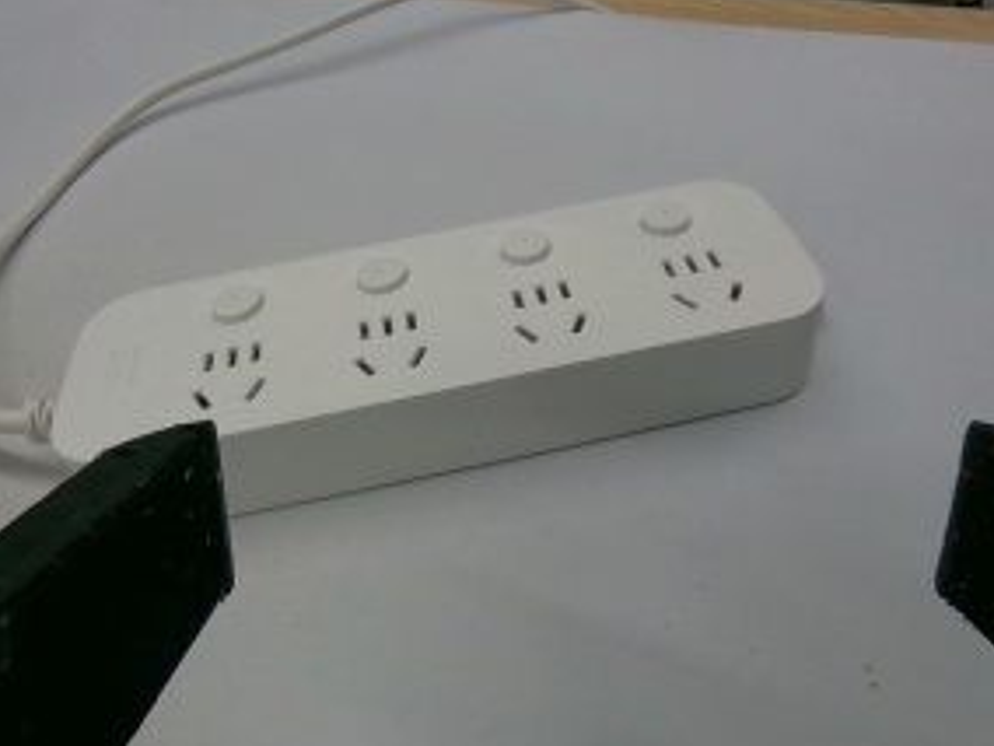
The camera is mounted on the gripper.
The distance from the camera to the power strip is 7.6 inches.
Physically, the power strip is about 7.8 inches in length.
